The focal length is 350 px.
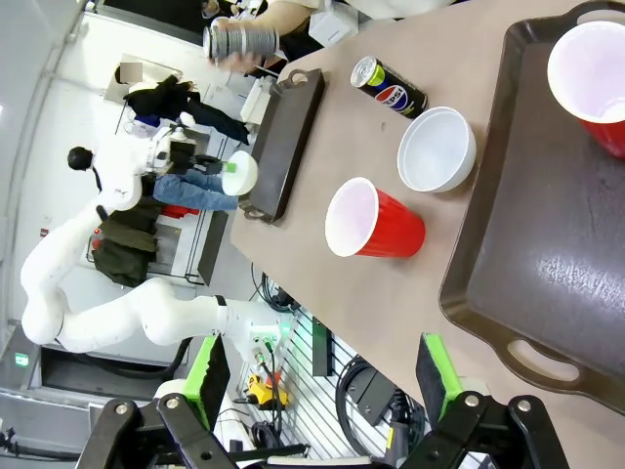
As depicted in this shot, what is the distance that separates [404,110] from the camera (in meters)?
0.491

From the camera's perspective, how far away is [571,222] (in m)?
0.288

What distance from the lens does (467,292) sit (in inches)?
15.10

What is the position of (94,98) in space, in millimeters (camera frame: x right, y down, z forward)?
(-2496, -1632, 3260)

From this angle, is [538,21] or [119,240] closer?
[538,21]

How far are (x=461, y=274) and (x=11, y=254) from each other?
15.478ft

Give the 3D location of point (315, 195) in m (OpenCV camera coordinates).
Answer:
(0.004, -0.093, 0.711)

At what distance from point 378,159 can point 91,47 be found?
165.96 inches

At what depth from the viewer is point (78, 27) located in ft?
9.515

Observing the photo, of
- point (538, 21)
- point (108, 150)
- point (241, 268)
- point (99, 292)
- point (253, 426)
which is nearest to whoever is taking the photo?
point (538, 21)

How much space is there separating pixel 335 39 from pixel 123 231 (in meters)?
3.065

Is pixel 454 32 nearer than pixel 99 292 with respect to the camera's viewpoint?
Yes

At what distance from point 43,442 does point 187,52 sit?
177.84 inches

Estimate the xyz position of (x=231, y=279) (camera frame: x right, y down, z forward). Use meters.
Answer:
(-0.872, 0.403, 3.693)

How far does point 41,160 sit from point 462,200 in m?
4.364

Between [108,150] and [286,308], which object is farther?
[286,308]

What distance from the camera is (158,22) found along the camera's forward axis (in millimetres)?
3336

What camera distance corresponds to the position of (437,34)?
49.3cm

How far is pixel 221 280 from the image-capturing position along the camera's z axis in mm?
3982

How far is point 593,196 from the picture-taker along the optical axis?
0.270m

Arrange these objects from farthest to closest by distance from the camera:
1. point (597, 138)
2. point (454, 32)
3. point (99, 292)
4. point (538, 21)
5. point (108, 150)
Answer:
1. point (99, 292)
2. point (108, 150)
3. point (454, 32)
4. point (538, 21)
5. point (597, 138)

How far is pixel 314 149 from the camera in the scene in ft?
2.474

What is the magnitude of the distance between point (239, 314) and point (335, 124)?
0.569m
